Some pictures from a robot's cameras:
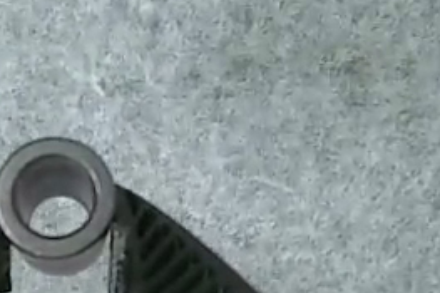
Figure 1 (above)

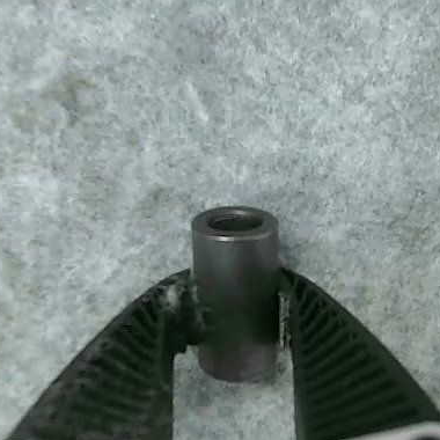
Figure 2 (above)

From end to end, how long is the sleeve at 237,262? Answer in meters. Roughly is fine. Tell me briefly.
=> About 0.04 meters.
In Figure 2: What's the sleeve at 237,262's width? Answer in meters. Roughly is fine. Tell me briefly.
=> Looks like 0.02 meters.
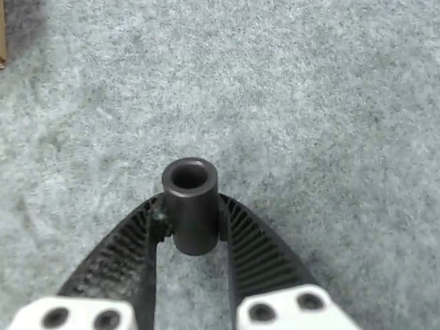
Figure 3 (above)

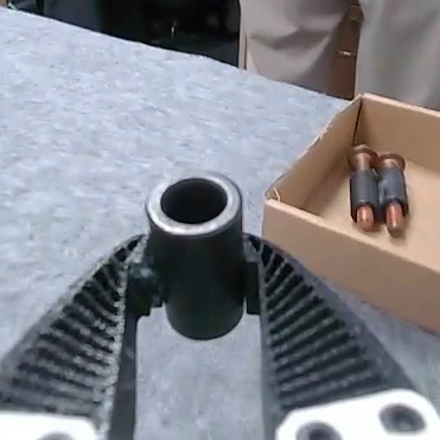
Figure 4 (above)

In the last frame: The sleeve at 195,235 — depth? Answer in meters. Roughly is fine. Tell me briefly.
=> Around 0.10 meters.
